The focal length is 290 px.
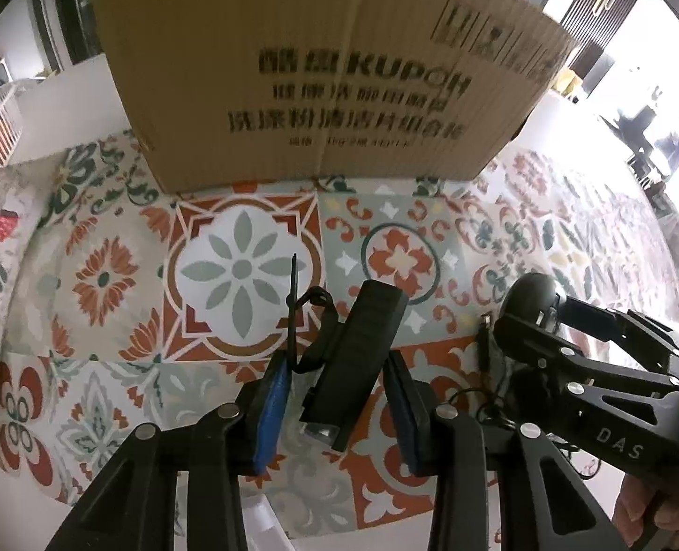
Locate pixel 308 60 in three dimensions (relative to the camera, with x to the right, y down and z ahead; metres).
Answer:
(-0.013, -0.094, 0.100)

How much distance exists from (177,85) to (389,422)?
0.639 ft

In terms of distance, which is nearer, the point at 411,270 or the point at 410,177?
the point at 411,270

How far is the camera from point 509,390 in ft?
0.487

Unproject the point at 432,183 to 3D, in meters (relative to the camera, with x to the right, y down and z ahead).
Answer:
(0.070, -0.070, 0.203)

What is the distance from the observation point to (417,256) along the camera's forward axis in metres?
0.175

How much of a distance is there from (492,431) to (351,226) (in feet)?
0.450

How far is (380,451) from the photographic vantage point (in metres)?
0.128

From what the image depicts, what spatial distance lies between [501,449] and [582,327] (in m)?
0.136

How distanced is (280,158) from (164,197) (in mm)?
83

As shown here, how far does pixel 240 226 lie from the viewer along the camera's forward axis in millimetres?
162

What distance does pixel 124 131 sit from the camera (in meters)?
0.181

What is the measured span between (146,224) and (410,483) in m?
0.219

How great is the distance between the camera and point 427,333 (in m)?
0.157

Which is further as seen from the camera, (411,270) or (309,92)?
(411,270)

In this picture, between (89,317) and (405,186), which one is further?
(405,186)

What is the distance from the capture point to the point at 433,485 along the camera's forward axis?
0.402ft

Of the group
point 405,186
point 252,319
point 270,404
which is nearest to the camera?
point 270,404

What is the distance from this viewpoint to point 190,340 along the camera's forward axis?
0.133 metres

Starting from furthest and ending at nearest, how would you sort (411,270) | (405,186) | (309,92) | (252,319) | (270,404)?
(405,186), (411,270), (252,319), (309,92), (270,404)

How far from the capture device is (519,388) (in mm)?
138

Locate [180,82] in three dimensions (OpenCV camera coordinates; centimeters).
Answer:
(-7.0, -8.7, 9.3)

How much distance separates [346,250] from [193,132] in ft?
0.360
